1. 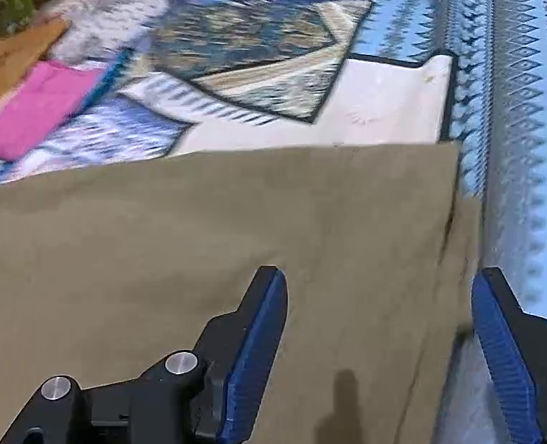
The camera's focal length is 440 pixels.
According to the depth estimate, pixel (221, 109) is 30.9 centimeters from the camera.
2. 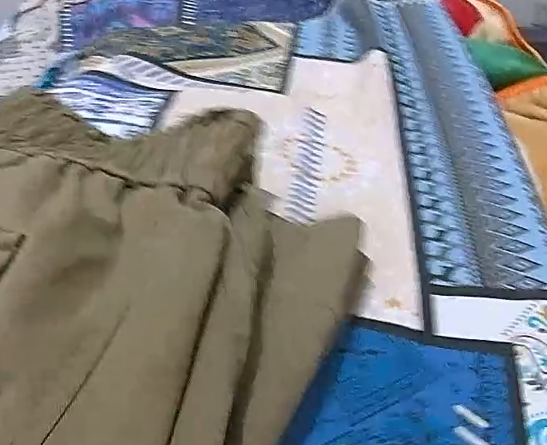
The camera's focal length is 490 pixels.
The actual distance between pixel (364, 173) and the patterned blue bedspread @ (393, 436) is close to 19.2 centimeters.
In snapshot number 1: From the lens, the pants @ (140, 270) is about 21.5 centimeters away.
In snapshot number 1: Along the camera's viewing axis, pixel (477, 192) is 23.4 centimeters out.
